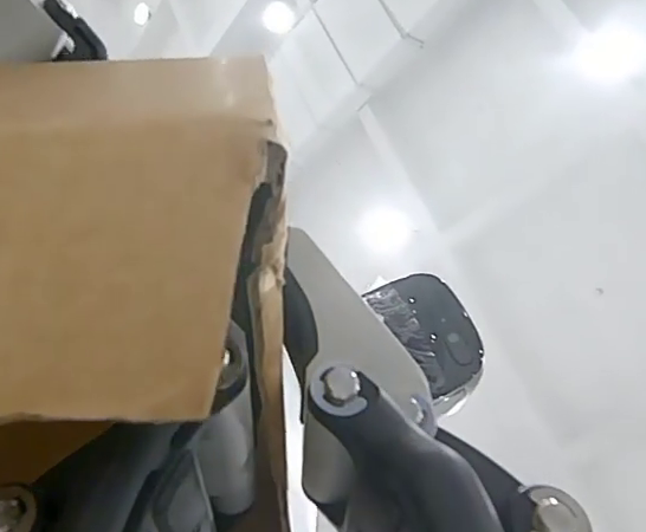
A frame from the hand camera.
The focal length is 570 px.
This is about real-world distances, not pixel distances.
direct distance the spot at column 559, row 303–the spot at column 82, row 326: 5.3 m
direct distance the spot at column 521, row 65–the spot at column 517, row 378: 2.8 m
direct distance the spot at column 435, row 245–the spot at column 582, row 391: 1.8 m
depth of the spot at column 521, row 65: 5.0 m
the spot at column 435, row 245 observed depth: 5.5 m
